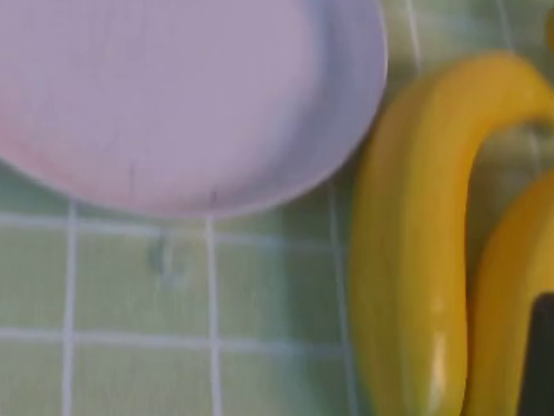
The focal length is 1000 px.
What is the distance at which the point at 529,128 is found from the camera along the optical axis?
1.370 feet

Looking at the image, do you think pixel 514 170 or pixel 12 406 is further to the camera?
pixel 514 170

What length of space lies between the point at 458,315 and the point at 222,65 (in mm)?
127

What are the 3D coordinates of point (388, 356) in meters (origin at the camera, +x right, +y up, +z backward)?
(0.035, -0.047, -0.323)

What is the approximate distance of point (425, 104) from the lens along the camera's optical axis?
361mm

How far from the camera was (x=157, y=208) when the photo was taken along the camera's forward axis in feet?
1.112

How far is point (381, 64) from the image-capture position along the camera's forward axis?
38.8 cm

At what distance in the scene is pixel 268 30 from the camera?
0.391 metres

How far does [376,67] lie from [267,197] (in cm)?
7.6

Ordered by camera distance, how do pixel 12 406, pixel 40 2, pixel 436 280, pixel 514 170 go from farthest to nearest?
1. pixel 514 170
2. pixel 40 2
3. pixel 436 280
4. pixel 12 406

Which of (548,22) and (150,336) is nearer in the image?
(150,336)

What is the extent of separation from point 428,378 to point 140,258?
3.91 inches

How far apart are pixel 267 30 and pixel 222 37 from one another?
2.0cm

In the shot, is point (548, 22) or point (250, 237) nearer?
point (250, 237)

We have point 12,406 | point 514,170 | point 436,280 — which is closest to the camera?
point 12,406

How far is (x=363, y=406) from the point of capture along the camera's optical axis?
1.107 ft

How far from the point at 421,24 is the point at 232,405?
0.628ft

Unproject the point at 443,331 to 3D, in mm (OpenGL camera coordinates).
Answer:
(52, -39, -323)

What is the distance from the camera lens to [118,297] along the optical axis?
323 millimetres

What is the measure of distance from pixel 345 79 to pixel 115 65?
3.56 inches

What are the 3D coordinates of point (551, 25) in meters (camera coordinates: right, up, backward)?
(0.117, 0.078, -0.433)

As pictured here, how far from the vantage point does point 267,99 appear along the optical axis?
37.6 centimetres

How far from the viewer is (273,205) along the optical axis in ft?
1.123
